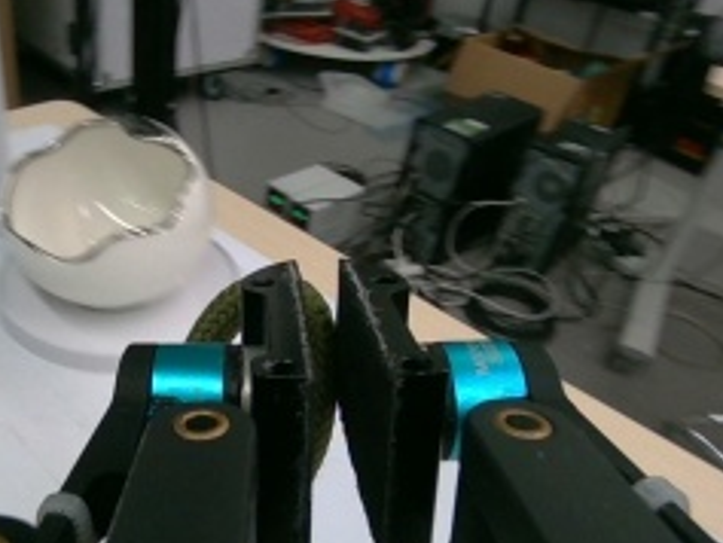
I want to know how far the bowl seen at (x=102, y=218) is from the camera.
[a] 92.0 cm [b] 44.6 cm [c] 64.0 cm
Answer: [b]
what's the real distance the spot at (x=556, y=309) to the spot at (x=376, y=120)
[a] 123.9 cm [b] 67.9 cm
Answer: [a]
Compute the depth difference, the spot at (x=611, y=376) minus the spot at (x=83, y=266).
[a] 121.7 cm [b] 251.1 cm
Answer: [a]
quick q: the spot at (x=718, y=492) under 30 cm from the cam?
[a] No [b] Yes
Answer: [a]
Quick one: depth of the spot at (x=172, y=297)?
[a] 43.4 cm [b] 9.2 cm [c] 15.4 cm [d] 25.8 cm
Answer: [a]
